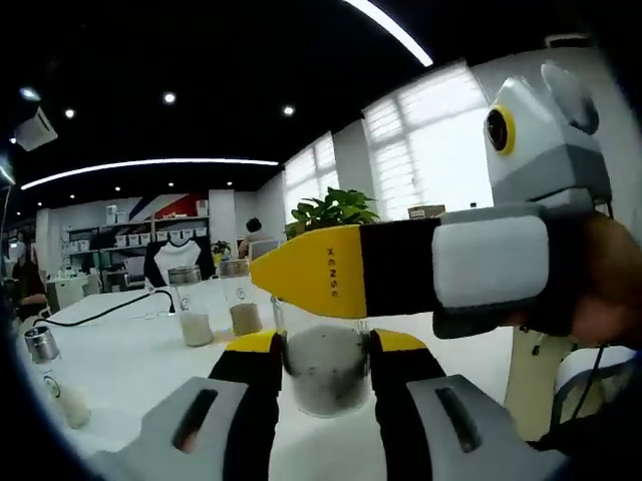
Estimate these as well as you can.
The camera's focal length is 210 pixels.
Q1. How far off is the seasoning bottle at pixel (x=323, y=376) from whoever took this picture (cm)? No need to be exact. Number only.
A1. 8

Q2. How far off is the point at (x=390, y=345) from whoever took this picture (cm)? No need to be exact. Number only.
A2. 8

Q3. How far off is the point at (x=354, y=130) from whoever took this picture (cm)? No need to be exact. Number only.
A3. 274

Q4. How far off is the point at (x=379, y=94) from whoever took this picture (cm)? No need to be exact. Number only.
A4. 233

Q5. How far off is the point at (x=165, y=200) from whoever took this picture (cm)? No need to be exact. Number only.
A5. 393

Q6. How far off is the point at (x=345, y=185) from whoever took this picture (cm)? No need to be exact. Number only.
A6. 299

